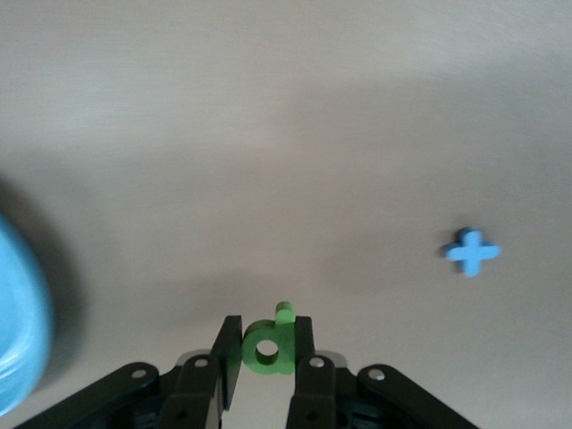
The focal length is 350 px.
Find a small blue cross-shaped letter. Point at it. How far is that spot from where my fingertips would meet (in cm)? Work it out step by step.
Where the fingertips would meet: at (267, 349), depth ≈ 16.4 cm
Small blue cross-shaped letter: at (470, 252), depth ≈ 20.7 cm
Ahead = object depth - fingertip depth = 20.7 - 16.4 = 4.3 cm
Right of the fingertips ≈ 11.9 cm
Down from the fingertips ≈ -4.2 cm
Total distance = √(ahead² + right² + down²) = √(4.3² + 11.9² + (-4.2)²) = 13.3 cm
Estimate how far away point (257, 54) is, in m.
0.183
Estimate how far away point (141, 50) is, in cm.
18.4
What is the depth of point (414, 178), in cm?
20.1
